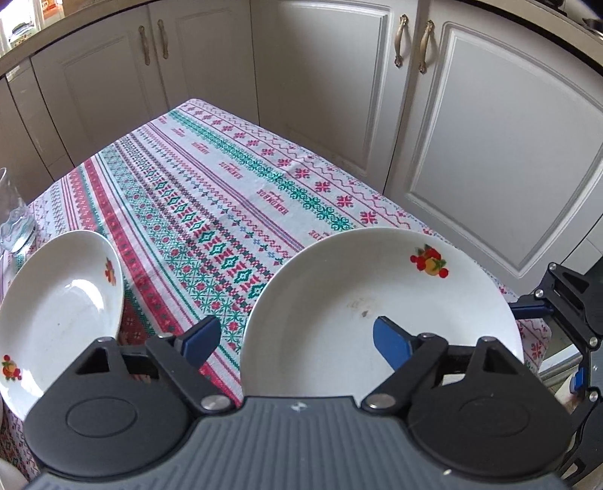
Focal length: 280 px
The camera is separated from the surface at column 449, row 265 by 18.7 centimetres.
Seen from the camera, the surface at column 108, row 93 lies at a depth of 60.6 centimetres.
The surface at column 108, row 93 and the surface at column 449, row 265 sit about 95.0 centimetres from each other.
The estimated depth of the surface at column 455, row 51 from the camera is 42.7 centimetres.
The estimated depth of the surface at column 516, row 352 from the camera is 13.0 centimetres.
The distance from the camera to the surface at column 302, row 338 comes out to 17.4 centimetres.
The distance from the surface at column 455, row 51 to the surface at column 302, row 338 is 65.8 centimetres.
